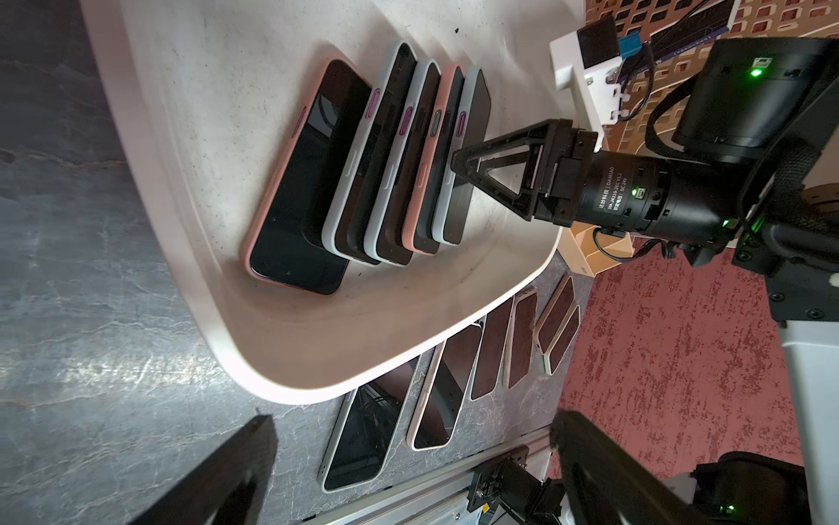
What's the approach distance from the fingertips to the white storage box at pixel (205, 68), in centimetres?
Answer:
12.4 cm
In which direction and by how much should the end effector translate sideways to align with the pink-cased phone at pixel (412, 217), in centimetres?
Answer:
0.4 cm left
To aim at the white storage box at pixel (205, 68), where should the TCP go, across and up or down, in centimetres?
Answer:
11.5 cm left and 10.3 cm up
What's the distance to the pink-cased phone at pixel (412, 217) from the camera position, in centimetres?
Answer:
23.8 cm
